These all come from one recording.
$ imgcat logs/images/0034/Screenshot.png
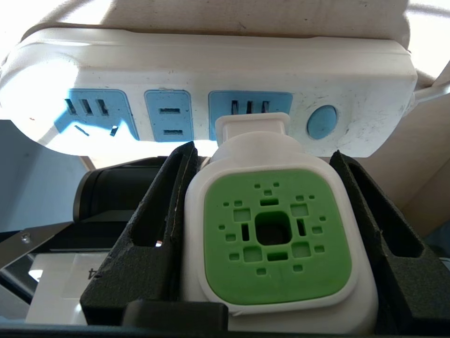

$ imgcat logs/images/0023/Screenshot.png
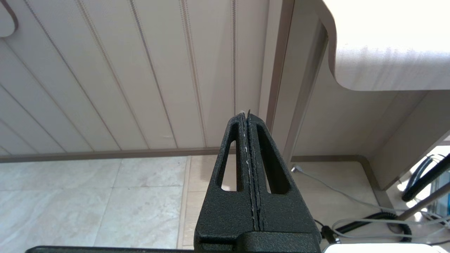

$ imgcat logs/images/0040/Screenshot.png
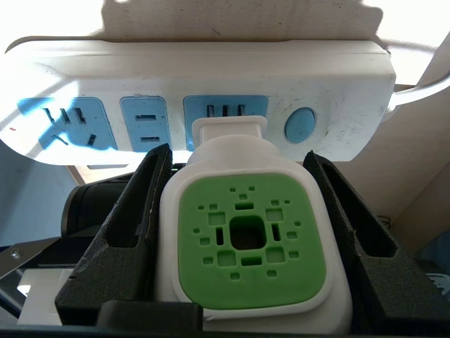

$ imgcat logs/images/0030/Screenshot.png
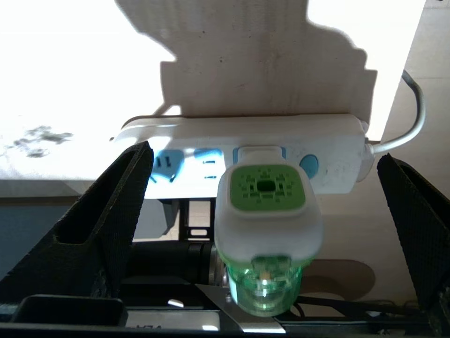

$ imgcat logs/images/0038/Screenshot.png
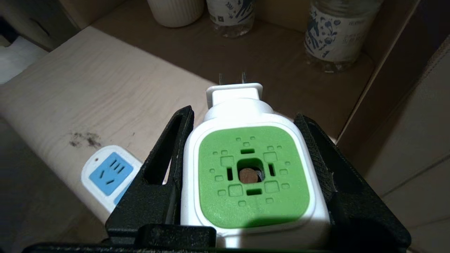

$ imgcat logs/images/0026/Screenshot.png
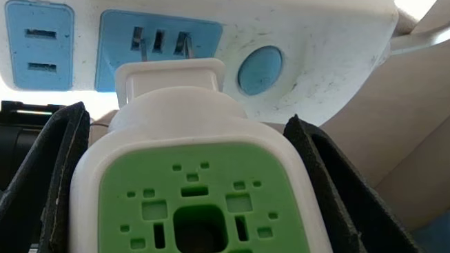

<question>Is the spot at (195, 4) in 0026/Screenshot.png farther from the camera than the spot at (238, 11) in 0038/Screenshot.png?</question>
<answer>no</answer>
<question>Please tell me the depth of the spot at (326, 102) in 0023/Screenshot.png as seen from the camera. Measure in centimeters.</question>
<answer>71.2</answer>
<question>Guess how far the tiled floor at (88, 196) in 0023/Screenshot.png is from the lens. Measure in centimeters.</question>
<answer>87.9</answer>
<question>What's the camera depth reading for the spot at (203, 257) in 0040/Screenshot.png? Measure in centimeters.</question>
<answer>7.9</answer>
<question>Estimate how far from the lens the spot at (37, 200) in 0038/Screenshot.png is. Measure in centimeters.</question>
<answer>113.4</answer>
